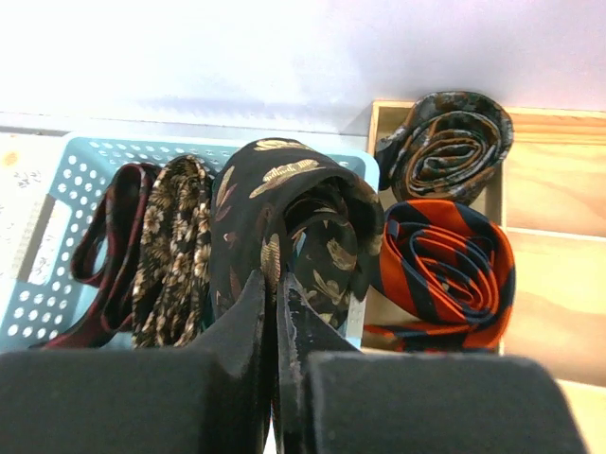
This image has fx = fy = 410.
gripper aperture needed for the fabric near <441, 155>? Roughly is fine. Tell me briefly.
Answer:
I'd say 102 millimeters.
Which of the blue basket near <47, 305> and the cloth near <291, 198> is the camera farther from? Tell me briefly.
Answer:
The blue basket is the farther one.
Now find how far the fabric near <441, 155> is from the blue basket near <47, 305>. Roughly is fine. Tell me briefly.
Answer:
Looks like 385 millimeters.
Say the depth of the wooden tray near <578, 199>. Roughly is fine. Tell me briefly.
Answer:
Estimated at 362 millimeters.
Find the depth of the fabric near <441, 155>. Roughly is fine. Tell me briefly.
Answer:
It's 364 millimeters away.
